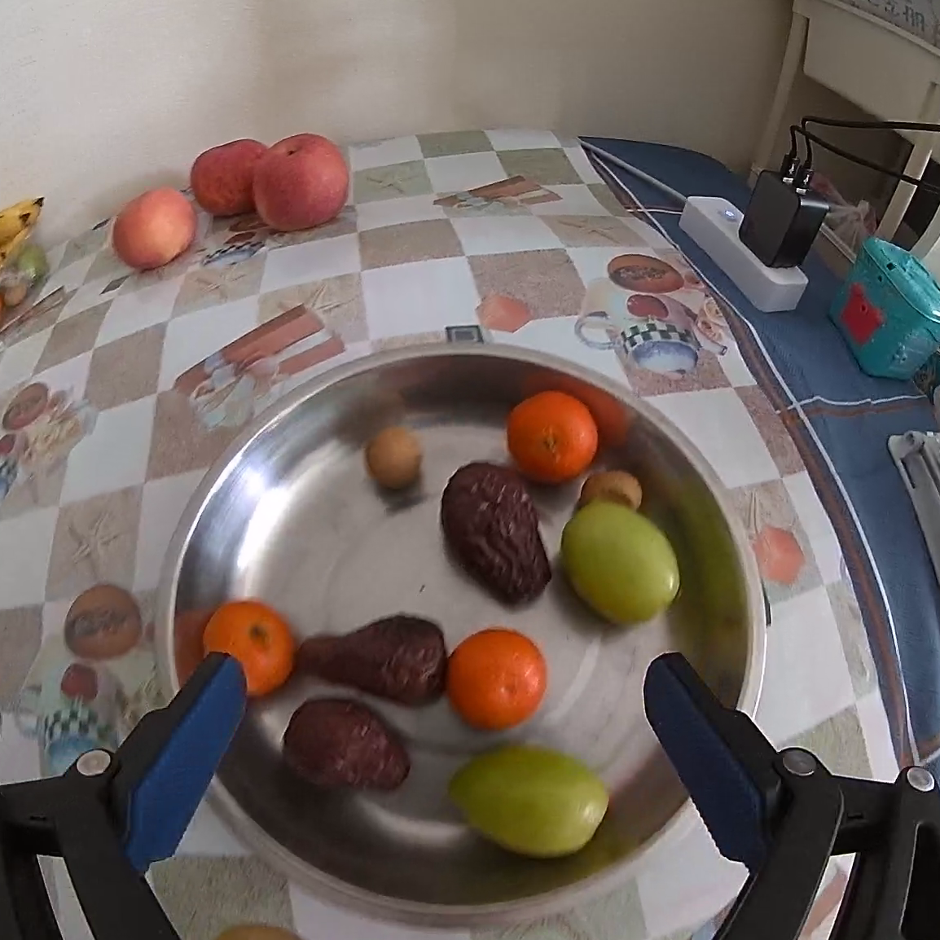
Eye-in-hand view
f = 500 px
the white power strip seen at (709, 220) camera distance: 301 millimeters.
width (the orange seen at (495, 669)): 35 millimeters.
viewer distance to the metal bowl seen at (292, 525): 223 millimeters.
